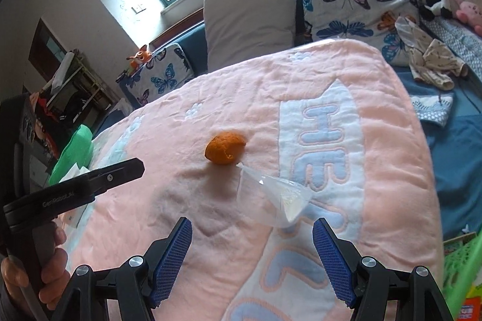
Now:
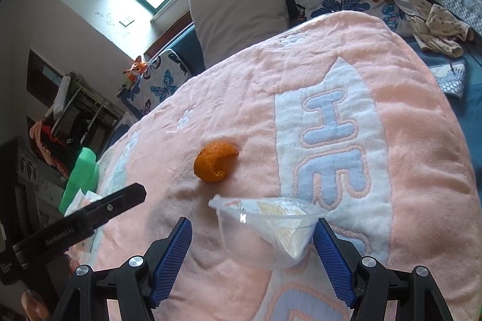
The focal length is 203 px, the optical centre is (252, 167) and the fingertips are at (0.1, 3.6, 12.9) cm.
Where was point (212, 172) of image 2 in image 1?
[225, 154]
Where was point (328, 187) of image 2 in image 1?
[317, 174]
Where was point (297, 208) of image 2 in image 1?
[292, 189]
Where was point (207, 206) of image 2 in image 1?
[214, 183]
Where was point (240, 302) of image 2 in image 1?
[239, 261]
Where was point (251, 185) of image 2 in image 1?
[255, 169]
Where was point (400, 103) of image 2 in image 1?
[379, 120]
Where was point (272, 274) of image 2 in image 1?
[269, 237]
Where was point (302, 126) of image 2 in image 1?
[301, 129]
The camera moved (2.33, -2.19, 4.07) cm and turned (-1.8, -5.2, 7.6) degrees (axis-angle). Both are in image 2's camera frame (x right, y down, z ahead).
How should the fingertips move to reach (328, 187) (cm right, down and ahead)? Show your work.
Same point in image 1: (317, 174)
Lens distortion: small
With the camera's turn undone = (317, 174) rotated by (1.8, 5.2, -7.6) degrees = (338, 158)
Parallax in y = 158 - 187 = -29 px
Pixels from centre = 158 - 167 = -9 px
Depth = (focal length * move down - pixels from centre * move ahead) / parallax = (203 * (-2.19) - (-9) * 4.07) / (-29) = (-444.57 - (-36.63)) / (-29) = -407.94 / (-29) = 14.1 cm
Right of the camera ≈ 5.6 cm
Down from the camera ≈ 1.4 cm
Offset = (right, down, depth) - fingertips = (5.6, 1.4, 14.1) - (0.1, 3.6, 12.9) = (5.5, -2.2, 1.2) cm
Between the fingers? no
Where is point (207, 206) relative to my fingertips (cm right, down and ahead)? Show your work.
Same point in image 1: (214, 183)
Lens distortion: small
With the camera's turn undone = (214, 183) rotated by (1.8, 5.2, -7.6) degrees = (235, 180)
Parallax in x = 235 - 207 = 28 px
Pixels from centre = 235 - 252 = -17 px
Depth = (focal length * move right - pixels from centre * move ahead) / parallax = (203 * 2.33 - (-17) * 4.07) / 28 = (472.99 - (-69.19)) / 28 = 542.18 / 28 = 19.4 cm
Right of the camera = (x - centre x) * depth / focal length = (207 - 252) * 19.4 / 203 = -4.3 cm
Down from the camera = (y - centre y) * depth / focal length = (206 - 167) * 19.4 / 203 = 3.7 cm
Offset = (right, down, depth) - fingertips = (-4.3, 3.7, 19.4) - (0.1, 3.6, 12.9) = (-4.4, 0.1, 6.5) cm
Between the fingers? no
